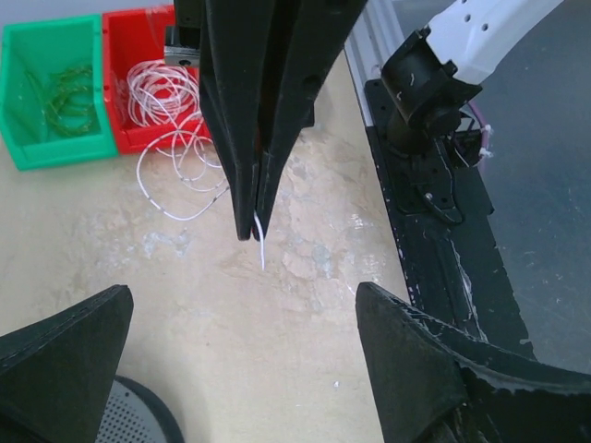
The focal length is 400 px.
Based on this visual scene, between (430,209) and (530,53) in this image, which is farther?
(530,53)

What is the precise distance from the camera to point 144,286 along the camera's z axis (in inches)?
16.93

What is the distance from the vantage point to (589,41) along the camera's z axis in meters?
0.61

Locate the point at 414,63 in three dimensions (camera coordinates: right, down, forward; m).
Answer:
(0.115, -0.154, 0.396)

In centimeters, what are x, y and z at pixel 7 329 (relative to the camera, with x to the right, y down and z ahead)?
(-31.0, 11.7, 40.0)

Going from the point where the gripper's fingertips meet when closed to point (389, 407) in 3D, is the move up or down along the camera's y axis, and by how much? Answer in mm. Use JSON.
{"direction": "down", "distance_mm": 26}

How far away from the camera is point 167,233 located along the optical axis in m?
0.46

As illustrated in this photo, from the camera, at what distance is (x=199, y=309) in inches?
16.74

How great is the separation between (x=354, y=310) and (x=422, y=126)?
20.7 cm

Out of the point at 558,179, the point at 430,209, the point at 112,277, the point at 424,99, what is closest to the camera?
the point at 424,99

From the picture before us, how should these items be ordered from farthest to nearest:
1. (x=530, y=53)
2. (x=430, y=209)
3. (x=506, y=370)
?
1. (x=530, y=53)
2. (x=430, y=209)
3. (x=506, y=370)

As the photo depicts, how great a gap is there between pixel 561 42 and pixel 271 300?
56.7 centimetres

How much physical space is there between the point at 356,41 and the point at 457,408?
1.979 ft

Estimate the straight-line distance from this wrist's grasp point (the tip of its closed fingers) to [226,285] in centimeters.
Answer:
30.0

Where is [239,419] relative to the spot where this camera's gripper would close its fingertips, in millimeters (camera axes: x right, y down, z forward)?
(-36, 170, 239)

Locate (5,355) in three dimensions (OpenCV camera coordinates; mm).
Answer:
(-59, 27, 75)

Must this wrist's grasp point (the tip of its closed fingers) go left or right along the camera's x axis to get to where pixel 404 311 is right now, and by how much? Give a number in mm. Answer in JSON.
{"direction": "right", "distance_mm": 49}

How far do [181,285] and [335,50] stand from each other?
351mm

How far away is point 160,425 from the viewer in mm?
322

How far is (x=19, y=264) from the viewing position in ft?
1.41

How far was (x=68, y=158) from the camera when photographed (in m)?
0.45

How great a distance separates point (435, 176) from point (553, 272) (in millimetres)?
167

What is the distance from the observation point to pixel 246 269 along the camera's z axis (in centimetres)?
44.7

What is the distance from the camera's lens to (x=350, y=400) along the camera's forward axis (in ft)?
1.32

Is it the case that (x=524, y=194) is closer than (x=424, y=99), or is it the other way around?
(x=424, y=99)

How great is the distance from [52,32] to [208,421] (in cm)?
49.6

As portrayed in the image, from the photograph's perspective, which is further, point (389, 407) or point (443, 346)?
point (389, 407)
